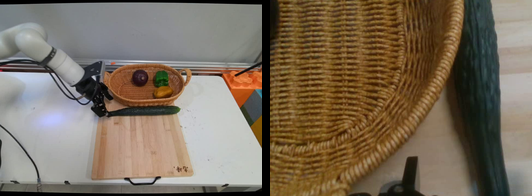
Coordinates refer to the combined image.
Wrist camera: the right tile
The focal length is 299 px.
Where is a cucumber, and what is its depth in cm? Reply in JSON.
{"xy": [483, 108], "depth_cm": 21.7}
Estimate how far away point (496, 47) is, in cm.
23.0
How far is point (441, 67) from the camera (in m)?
0.177
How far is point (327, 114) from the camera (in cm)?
24.0
